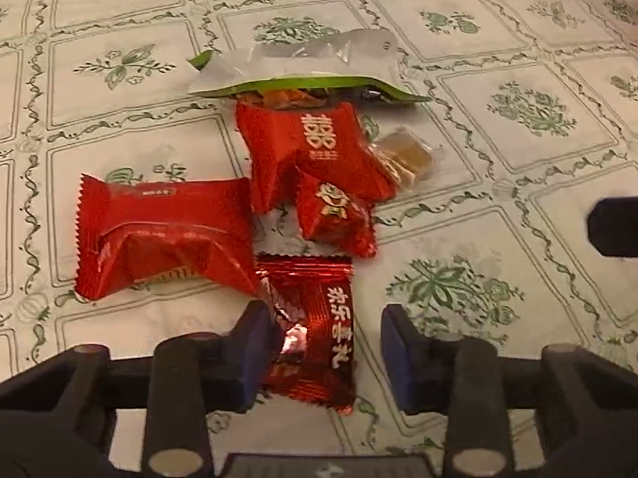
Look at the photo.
A mislabeled point sits on the big red packet at (165, 236) although it was supposed to mark the silver-green pouch at (307, 66). Is the mistake an offset to the left or right?
[A] left
[B] right
Answer: [A]
To move the dark red foil packet at (318, 340) onto the spot of the big red packet at (165, 236) by the shortest path, which way does it go in the image, right or left?
[A] right
[B] left
Answer: [B]
If this image were a map with north pointing down, which of the dark red foil packet at (318, 340) or the silver-green pouch at (307, 66) would lie further north?
[A] the silver-green pouch
[B] the dark red foil packet
Answer: [B]
